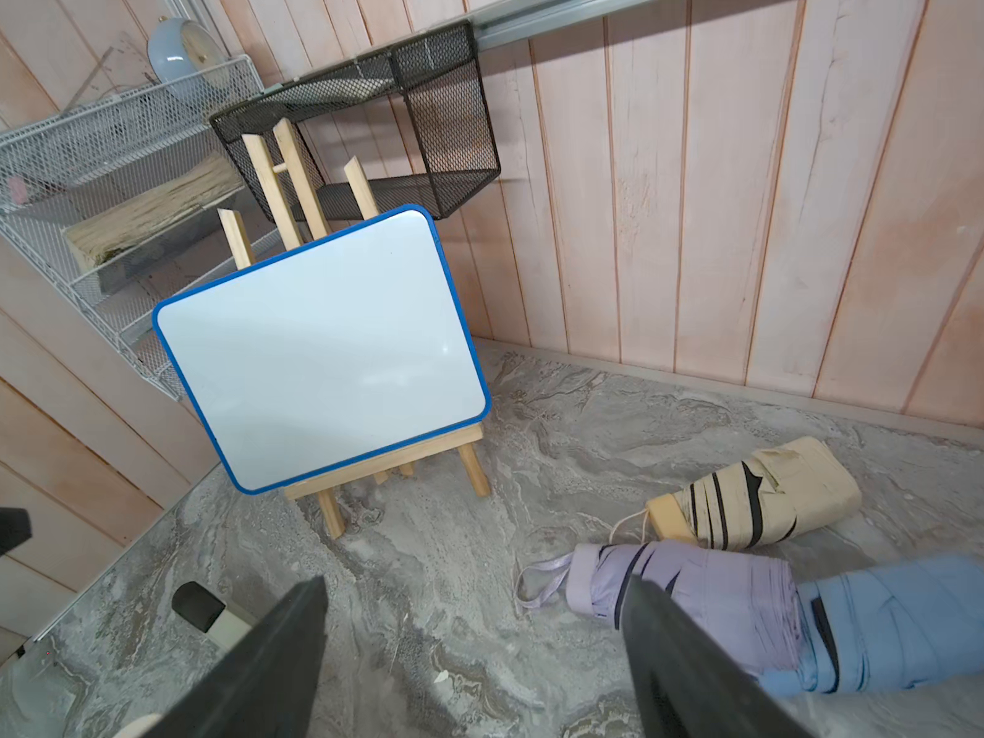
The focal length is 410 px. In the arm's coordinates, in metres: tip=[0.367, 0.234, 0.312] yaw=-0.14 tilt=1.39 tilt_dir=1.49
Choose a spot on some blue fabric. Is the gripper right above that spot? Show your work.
Blue fabric: pixel (924, 622)
Going straight down, the gripper lands: below the image
Offset right in the image ≈ 0.218 m
Offset up in the image ≈ 0.073 m
Image right, in the arm's axes = (cos(yaw), sin(yaw)) = (cos(-0.14), sin(-0.14)) = (0.990, -0.140)
Image up, in the arm's axes = (-sin(yaw), cos(yaw)) = (0.140, 0.990)
Move = offset right × image right + offset up × image up = 0.218 × (0.990, -0.140) + 0.073 × (0.140, 0.990) = (0.226, 0.042) m
New position = tip + move = (0.367, 0.234) + (0.226, 0.042) = (0.593, 0.276) m
Length of the move = √(0.226² + 0.042²) = 0.230 m
Lined up (within 0.02 m)? 0.230 ≥ 0.02, so no
